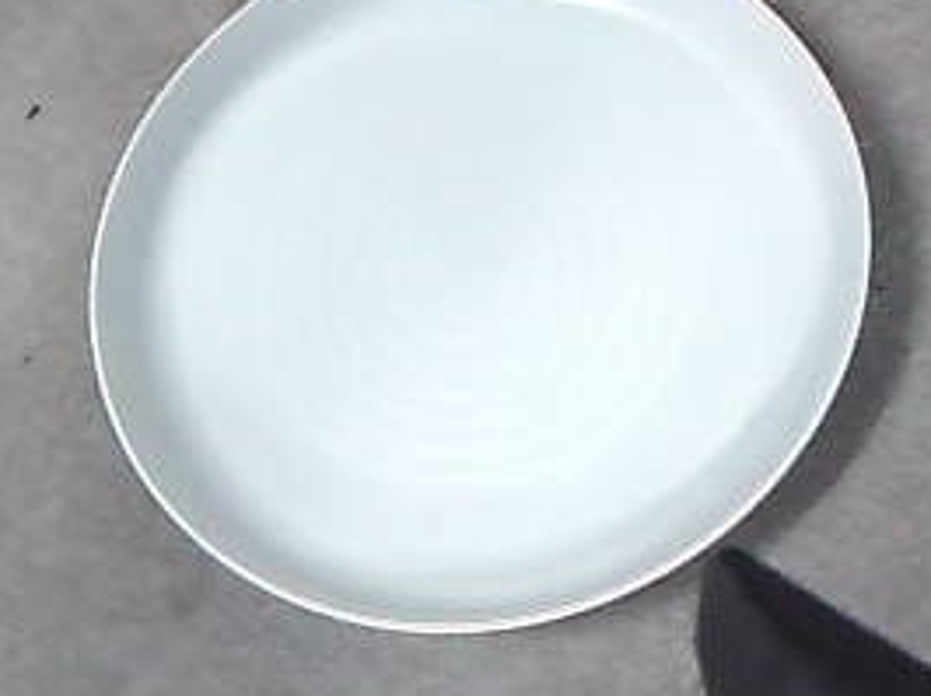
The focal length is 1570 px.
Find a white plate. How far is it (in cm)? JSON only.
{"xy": [477, 267], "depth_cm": 38.4}
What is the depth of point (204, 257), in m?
0.41
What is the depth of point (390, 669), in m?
0.35
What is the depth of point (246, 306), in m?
0.40
